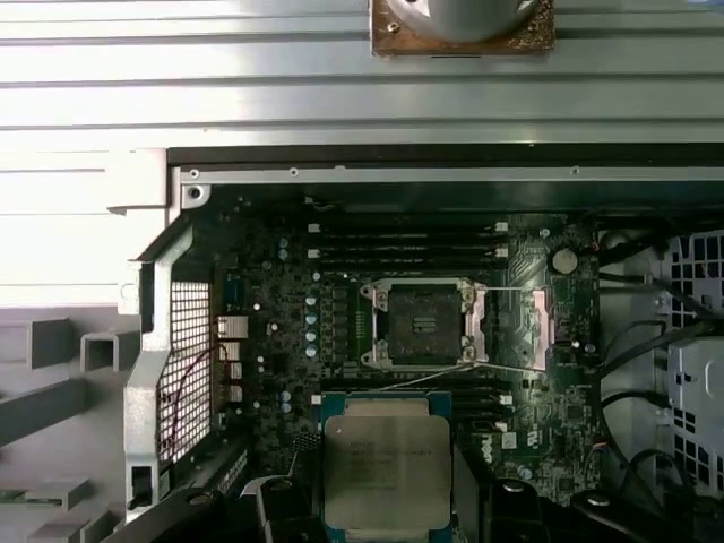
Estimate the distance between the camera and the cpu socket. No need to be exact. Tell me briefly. About 14 in.
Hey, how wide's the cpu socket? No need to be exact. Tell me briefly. 3 in
